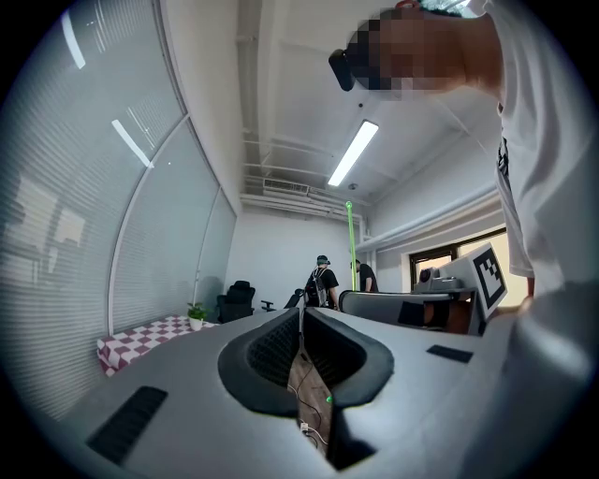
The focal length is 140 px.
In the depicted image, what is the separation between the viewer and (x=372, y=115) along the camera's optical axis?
59.12 inches

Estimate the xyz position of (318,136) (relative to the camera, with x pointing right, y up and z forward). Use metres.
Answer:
(0.328, 1.715, 2.039)

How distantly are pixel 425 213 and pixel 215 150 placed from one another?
322.9cm

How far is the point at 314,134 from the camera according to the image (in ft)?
6.624

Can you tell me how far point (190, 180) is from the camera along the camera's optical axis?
43.80 inches

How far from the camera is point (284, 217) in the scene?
10.765 ft

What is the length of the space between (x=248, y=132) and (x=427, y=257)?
12.807 ft

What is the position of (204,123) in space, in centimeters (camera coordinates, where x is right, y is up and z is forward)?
(-95.0, 116.1, 101.1)

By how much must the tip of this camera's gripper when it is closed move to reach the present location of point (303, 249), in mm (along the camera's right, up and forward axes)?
(95, -198, 3023)

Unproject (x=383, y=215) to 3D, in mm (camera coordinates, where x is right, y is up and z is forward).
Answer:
(1873, 503, 2834)

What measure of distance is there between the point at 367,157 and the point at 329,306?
2591mm

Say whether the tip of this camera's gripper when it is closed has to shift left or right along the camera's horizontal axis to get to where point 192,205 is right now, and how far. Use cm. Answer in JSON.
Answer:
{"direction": "left", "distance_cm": 111.4}

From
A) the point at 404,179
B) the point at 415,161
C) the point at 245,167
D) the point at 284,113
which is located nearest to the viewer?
the point at 284,113

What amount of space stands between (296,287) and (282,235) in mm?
1188

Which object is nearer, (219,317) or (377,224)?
(219,317)

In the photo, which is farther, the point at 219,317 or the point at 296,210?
the point at 296,210

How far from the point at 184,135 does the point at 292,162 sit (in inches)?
82.73

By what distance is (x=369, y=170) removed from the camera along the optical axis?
2.455 metres

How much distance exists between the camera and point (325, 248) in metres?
3.241

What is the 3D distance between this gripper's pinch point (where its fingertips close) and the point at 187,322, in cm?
135.1

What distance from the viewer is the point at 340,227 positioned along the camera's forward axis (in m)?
3.487

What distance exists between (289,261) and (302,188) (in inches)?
60.59

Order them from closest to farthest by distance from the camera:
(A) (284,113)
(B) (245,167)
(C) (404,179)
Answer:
1. (A) (284,113)
2. (C) (404,179)
3. (B) (245,167)

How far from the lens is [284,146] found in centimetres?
200.9

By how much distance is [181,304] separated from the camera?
3.630 feet

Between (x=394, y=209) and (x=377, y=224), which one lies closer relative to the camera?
(x=394, y=209)

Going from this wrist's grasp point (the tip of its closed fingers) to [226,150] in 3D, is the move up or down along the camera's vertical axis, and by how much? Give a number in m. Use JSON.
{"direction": "up", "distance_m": 1.304}
